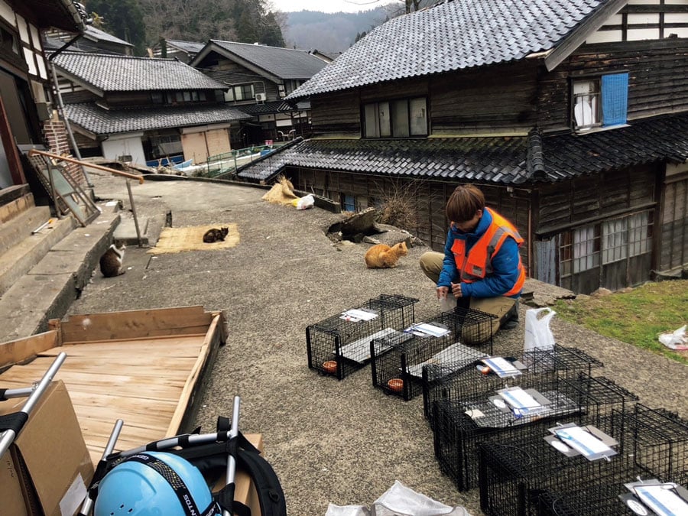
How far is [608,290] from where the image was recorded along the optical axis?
890cm

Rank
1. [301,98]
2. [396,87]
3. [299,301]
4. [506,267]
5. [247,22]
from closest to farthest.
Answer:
[506,267], [299,301], [396,87], [301,98], [247,22]

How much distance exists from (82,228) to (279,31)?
47289 mm

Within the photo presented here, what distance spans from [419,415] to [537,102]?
24.5ft

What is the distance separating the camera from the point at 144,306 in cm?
580

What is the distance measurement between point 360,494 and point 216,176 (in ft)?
61.9

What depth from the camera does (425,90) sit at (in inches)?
444

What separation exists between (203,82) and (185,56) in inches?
517

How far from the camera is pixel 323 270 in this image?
674cm

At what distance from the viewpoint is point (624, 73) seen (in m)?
9.77

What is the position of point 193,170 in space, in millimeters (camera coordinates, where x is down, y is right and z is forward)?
(-3931, -6751, 21562)

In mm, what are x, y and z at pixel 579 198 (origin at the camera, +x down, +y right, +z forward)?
(-1150, 4550, 9305)

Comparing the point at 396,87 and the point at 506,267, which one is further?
the point at 396,87

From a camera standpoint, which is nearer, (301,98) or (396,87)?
(396,87)

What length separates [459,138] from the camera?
34.9 ft

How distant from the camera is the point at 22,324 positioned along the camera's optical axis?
173 inches

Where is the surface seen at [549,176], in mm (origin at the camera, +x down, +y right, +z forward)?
(-1311, 3322, 7805)

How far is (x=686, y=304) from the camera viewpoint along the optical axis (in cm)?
763

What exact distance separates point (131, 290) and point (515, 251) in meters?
4.89

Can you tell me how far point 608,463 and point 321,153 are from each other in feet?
42.5

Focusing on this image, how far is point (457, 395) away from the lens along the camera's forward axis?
3.13m

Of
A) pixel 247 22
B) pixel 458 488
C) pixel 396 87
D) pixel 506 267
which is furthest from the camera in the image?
pixel 247 22

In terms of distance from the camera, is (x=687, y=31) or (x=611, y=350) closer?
(x=611, y=350)
